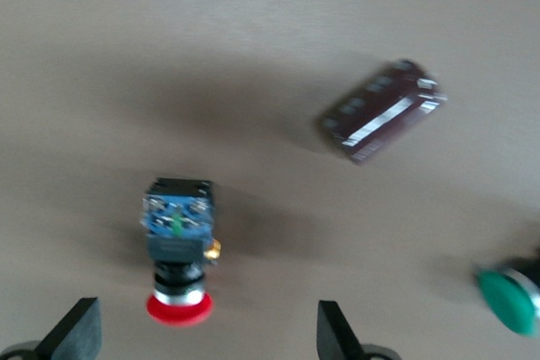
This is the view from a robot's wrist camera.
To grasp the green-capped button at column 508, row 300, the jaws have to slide right.
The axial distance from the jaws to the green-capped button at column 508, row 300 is five centimetres.
